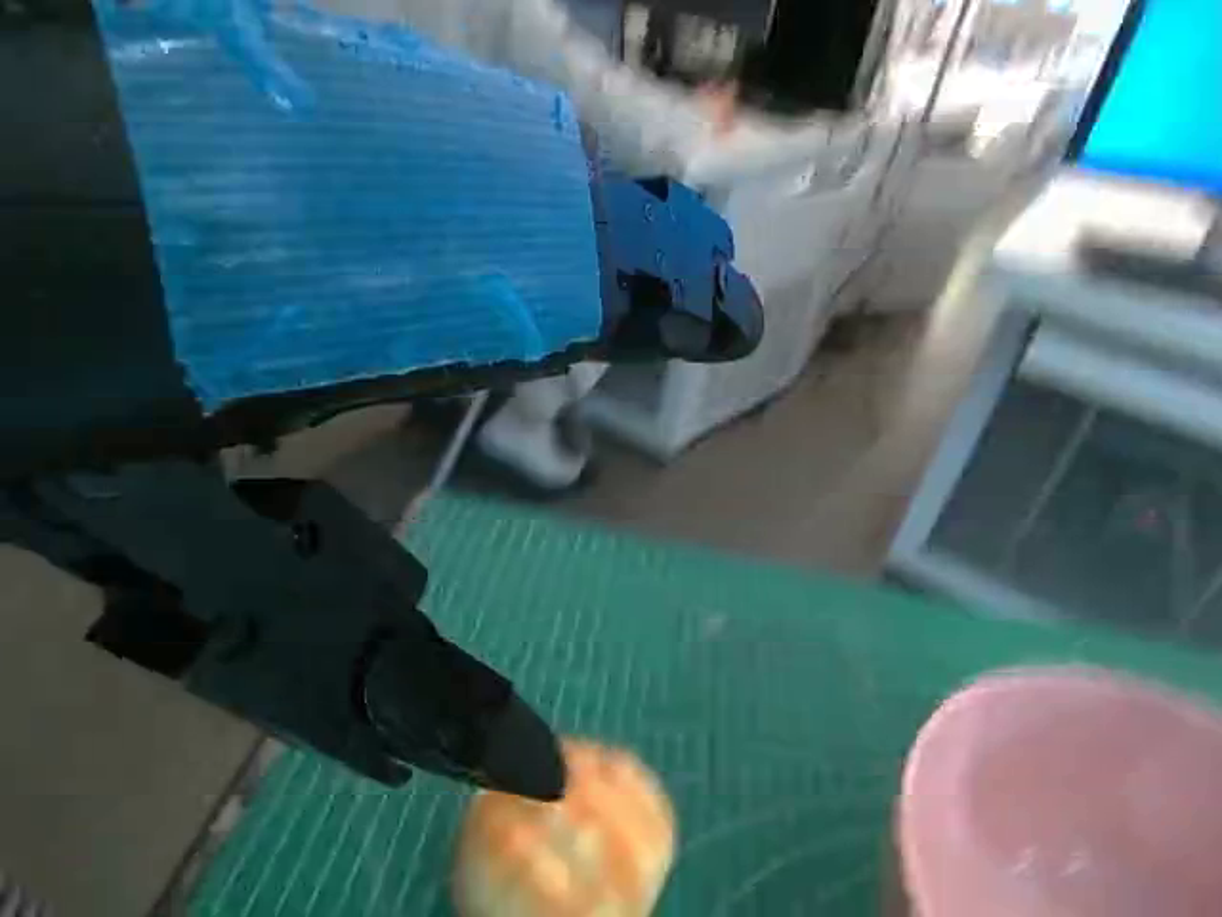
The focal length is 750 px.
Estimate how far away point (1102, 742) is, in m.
0.269
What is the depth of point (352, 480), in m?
1.282
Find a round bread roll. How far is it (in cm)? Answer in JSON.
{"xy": [566, 843], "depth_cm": 22.1}
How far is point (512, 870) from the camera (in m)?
0.220
